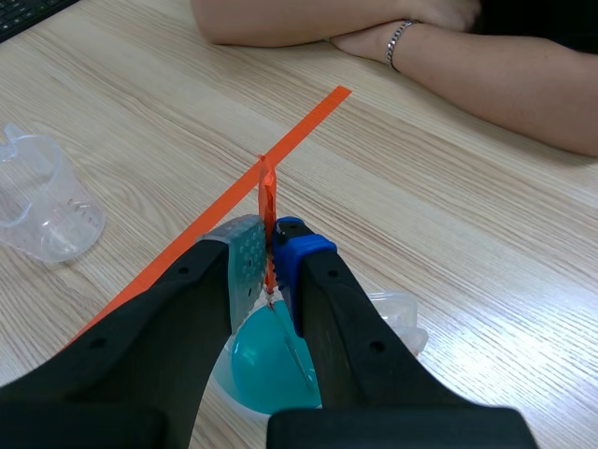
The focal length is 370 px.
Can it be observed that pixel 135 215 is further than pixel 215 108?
No

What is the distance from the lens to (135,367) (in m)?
0.064

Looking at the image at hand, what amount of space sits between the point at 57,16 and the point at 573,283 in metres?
0.782

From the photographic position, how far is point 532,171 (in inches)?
13.76

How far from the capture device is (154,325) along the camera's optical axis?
7.0 cm

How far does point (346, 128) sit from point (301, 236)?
0.313 m

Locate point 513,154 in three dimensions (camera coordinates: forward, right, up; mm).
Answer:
(362, 208, 68)

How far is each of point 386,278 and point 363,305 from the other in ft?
0.789

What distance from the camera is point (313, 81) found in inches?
17.43

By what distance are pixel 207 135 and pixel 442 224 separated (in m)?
0.269

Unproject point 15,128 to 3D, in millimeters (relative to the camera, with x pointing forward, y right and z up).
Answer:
(453, -363, 118)

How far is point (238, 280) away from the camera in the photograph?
10.9 cm

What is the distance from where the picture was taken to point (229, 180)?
0.378 meters

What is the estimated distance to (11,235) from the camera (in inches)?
11.28

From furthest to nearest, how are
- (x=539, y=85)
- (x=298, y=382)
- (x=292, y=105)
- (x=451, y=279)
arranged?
(x=292, y=105) > (x=539, y=85) > (x=451, y=279) > (x=298, y=382)

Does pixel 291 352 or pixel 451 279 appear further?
pixel 451 279

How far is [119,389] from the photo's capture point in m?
0.060

